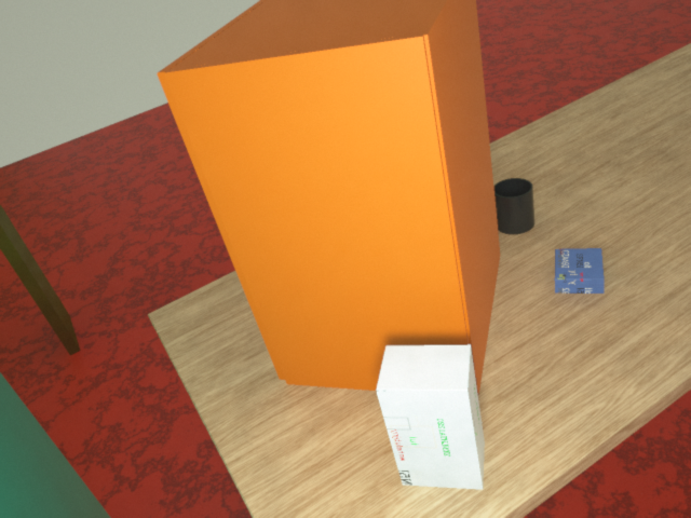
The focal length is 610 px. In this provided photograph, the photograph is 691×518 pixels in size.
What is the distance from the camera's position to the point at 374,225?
70.7 cm

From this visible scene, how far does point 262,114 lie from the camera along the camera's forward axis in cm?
66.1

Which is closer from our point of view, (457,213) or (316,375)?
(457,213)

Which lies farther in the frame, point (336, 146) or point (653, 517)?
point (653, 517)

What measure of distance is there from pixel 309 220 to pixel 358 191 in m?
0.08

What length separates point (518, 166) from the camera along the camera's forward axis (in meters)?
1.33

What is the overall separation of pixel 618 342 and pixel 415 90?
502 millimetres

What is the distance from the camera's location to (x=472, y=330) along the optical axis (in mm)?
790

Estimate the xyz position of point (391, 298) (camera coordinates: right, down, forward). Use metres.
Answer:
(0.058, 0.050, 0.769)

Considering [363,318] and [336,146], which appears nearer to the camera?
[336,146]

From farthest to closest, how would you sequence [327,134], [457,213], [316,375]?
[316,375]
[457,213]
[327,134]

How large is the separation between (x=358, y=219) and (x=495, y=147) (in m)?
0.82

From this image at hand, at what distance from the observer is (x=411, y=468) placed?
72.6 centimetres

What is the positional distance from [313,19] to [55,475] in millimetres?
917

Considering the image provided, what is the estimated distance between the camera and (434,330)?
781mm

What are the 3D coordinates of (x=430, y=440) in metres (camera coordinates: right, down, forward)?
(0.096, 0.206, 0.687)

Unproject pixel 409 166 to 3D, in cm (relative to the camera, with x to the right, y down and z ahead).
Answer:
(6.9, -9.8, 64.7)

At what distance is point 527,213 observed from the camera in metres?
1.10

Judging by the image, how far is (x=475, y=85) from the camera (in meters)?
0.83

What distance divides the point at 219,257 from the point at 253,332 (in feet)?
5.93

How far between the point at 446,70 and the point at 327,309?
0.34m

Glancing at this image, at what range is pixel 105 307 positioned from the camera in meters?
2.68

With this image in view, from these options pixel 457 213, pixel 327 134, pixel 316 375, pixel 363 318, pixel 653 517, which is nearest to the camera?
pixel 327 134
